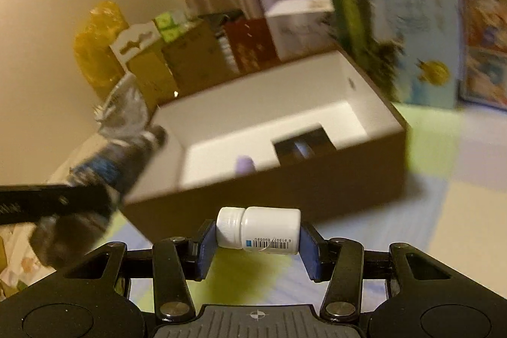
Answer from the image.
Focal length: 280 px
Question: Is the white bottle small enough across to fit a 0.4 inches opening? Write 1 for yes and 0 for no.
Answer: 0

Question: closer to camera: the brown box @ 225,122 or the white bottle?
Answer: the white bottle

